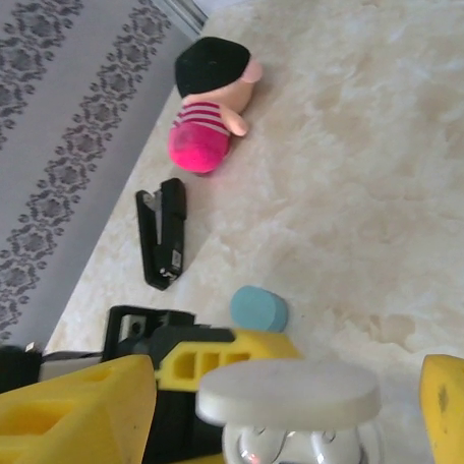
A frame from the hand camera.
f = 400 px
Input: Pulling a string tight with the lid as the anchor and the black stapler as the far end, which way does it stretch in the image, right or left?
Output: Left.
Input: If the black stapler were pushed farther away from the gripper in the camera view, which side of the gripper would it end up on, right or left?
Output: Left.
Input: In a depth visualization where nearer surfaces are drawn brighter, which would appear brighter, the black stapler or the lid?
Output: The lid.
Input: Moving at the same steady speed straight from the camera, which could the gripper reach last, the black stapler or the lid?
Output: The black stapler.
